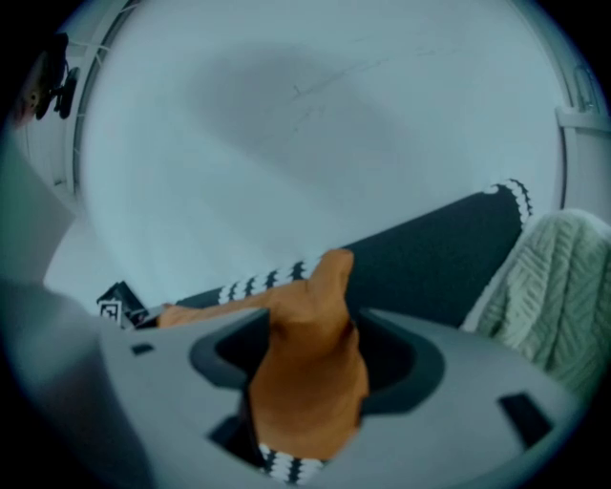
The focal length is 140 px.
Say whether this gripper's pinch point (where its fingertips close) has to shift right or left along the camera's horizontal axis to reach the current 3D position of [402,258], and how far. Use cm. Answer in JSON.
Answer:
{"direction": "right", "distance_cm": 16.1}

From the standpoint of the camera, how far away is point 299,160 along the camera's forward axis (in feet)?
0.740

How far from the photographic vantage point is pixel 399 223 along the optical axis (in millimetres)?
237

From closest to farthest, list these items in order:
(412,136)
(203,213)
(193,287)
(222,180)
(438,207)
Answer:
(412,136) → (438,207) → (222,180) → (203,213) → (193,287)

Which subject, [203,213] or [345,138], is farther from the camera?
[203,213]

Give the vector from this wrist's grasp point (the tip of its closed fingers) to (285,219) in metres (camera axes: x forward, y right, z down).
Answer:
(0.167, -0.039, -0.093)

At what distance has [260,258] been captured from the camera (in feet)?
1.062

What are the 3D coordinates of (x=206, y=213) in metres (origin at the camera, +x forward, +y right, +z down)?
(0.298, -0.247, -0.063)

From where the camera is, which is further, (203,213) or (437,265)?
(203,213)

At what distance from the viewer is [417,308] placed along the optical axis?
0.205 m

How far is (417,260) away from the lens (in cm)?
20.3

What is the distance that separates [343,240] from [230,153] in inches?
11.01

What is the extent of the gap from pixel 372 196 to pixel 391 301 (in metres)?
0.185

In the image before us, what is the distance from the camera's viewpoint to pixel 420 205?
21.7 cm

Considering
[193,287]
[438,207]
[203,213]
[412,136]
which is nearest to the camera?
[412,136]

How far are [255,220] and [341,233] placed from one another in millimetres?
176

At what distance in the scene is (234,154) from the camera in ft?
0.767

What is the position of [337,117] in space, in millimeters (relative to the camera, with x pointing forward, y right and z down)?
(186, 45, -194)

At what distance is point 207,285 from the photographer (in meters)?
0.412

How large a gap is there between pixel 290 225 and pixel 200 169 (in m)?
0.243

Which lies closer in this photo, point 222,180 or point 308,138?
point 308,138

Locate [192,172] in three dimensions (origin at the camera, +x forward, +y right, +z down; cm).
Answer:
(26.0, -27.2, -15.6)

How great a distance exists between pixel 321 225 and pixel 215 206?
24.2cm

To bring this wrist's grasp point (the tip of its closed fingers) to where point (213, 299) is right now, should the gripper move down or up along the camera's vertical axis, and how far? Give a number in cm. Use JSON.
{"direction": "down", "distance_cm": 12.3}

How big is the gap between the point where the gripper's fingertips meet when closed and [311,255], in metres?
0.191

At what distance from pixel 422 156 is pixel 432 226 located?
12.2 cm

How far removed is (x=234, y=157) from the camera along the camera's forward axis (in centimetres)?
23.6
